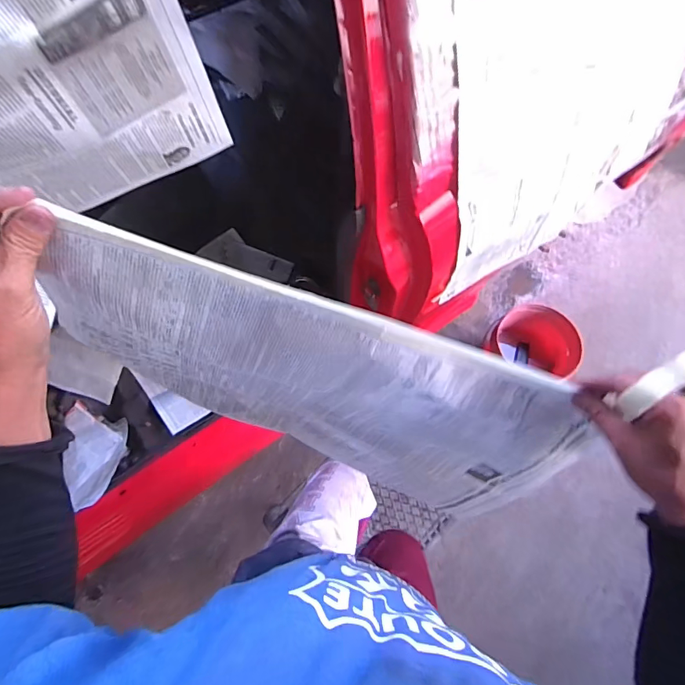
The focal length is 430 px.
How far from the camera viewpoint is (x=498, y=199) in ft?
2.634

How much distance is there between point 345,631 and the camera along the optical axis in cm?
24.3

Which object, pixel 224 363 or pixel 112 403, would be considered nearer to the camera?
pixel 224 363

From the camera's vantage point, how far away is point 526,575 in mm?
1655

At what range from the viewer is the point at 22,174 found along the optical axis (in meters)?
0.488

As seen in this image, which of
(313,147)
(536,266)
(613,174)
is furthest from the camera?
(536,266)

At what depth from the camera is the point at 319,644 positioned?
0.224 m

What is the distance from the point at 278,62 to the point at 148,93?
2.643 feet

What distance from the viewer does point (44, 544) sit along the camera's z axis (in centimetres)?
33.5

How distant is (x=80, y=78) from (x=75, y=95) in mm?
18

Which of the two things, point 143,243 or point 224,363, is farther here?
point 224,363

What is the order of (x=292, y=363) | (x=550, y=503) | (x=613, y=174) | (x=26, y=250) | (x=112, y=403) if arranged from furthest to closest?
(x=550, y=503), (x=112, y=403), (x=613, y=174), (x=292, y=363), (x=26, y=250)

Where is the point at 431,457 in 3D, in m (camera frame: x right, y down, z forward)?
(0.107, 0.139, 0.518)

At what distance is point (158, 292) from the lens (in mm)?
339

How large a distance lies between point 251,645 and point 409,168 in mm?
644

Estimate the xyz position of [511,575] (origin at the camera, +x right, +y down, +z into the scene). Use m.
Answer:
(0.655, 0.905, 1.665)

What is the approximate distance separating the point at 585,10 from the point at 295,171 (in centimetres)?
83.4

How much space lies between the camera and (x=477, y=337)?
1969mm

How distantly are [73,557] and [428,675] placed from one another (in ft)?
0.973

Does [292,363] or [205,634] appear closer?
[205,634]

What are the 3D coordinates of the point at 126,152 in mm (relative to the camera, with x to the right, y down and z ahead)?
(-268, -235, 533)

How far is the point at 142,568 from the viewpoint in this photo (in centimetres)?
168.1

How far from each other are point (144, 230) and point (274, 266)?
422 mm
